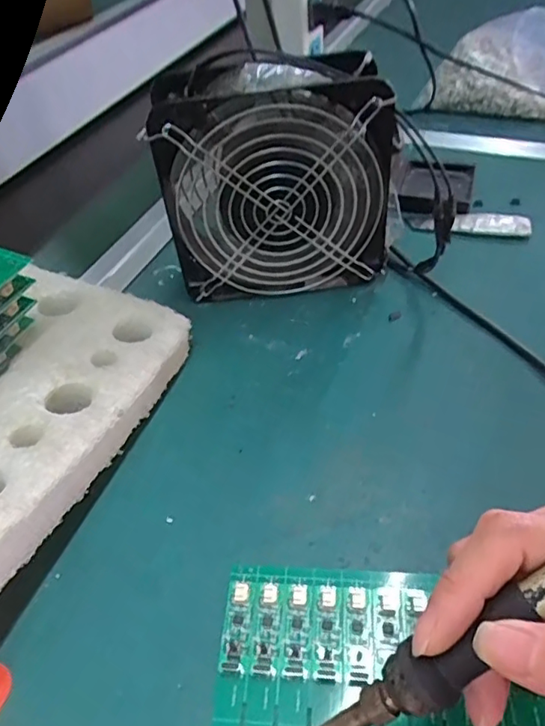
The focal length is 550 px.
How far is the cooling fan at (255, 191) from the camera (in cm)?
38.5
